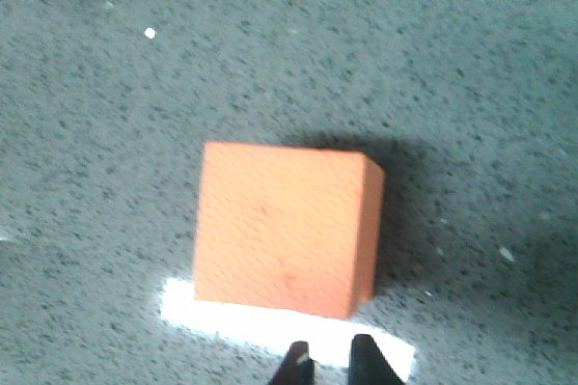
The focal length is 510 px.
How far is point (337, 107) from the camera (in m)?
0.238
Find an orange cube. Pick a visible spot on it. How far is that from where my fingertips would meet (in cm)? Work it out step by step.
Where the fingertips would meet: pixel (341, 377), depth ~ 11.7 cm
Orange cube: pixel (289, 215), depth ~ 17.9 cm
Forward = object depth - fingertip depth = 17.9 - 11.7 = 6.2 cm
Right of the fingertips ~ -1.7 cm
Down from the fingertips ~ -4.0 cm
Straight-line distance = sqrt(forward**2 + right**2 + down**2) = sqrt(6.2**2 + (-1.7)**2 + (-4.0)**2) = 7.6 cm
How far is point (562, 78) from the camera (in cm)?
21.7
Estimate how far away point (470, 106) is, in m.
0.225
